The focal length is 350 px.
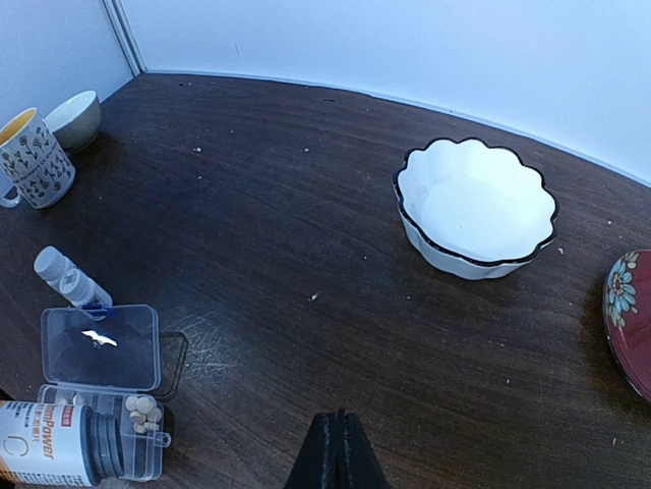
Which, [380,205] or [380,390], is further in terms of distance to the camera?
[380,205]

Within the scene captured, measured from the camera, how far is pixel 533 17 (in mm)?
277

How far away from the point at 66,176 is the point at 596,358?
62.7cm

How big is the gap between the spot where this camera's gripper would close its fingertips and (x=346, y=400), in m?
0.136

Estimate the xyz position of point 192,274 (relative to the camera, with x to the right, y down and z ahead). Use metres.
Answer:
(-0.122, 0.028, 0.287)

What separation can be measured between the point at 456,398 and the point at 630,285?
0.197 meters

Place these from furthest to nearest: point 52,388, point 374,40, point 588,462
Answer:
point 374,40 → point 52,388 → point 588,462

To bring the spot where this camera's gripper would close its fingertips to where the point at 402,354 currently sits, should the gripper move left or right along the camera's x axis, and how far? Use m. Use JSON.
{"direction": "right", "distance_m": 0.049}

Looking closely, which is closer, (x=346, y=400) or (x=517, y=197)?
(x=346, y=400)

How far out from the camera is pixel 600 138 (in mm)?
325

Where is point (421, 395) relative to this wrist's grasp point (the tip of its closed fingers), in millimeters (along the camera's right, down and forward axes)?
(60, 50, 121)

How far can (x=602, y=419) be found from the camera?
17.8 cm

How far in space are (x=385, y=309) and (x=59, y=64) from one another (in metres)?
0.737

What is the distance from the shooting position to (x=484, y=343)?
22.9 centimetres

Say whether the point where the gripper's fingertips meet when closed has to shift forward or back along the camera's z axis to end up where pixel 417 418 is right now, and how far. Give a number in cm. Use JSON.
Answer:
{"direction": "forward", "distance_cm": 11.2}

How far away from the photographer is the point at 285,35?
0.444 m

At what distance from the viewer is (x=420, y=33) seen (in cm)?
35.9

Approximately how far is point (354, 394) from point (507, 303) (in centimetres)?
13.8

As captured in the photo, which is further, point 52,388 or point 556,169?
point 556,169

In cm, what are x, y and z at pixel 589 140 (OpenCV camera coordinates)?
(32.4, -12.8, 33.5)

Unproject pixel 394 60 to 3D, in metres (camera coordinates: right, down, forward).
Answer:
(0.083, -0.236, 0.403)

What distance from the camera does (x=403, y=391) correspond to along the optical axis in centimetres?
21.7

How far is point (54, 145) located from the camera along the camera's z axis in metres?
0.347

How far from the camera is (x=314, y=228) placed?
306mm

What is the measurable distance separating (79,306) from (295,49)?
43.5 centimetres

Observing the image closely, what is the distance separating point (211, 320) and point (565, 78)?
448 millimetres

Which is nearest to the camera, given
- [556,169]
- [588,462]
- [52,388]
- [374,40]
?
[588,462]
